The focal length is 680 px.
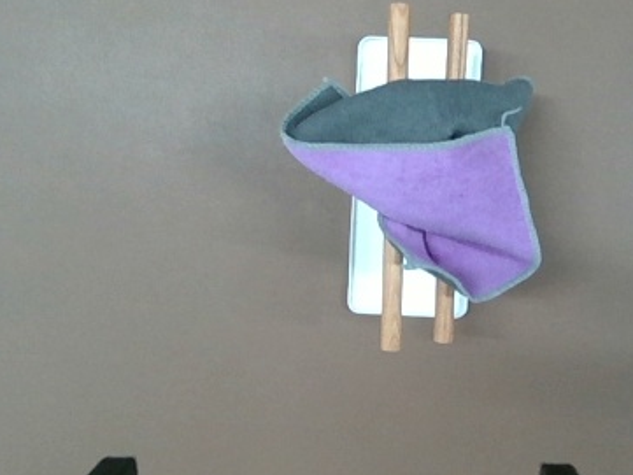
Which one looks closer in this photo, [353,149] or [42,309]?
[353,149]

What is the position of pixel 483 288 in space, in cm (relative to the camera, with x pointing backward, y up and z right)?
(-48.0, -3.7, 12.0)

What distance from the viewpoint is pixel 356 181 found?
1.490 ft

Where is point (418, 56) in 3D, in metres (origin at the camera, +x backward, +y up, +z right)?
(-0.583, 0.156, 0.088)

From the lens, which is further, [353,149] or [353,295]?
[353,295]

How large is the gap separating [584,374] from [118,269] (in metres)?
0.434

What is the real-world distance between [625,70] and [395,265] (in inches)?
11.10

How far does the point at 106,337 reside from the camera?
0.646m

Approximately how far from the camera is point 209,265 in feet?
2.059

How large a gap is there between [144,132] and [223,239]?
118 millimetres

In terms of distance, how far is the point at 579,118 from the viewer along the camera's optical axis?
57.3 centimetres

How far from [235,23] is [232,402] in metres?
0.341

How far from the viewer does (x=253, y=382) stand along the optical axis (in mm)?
632

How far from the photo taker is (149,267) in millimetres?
635

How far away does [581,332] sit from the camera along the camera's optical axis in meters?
0.588

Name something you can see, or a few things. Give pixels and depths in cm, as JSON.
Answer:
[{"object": "towel", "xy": [433, 183], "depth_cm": 43.7}]

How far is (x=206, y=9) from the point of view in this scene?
608mm

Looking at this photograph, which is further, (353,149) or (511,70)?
(511,70)
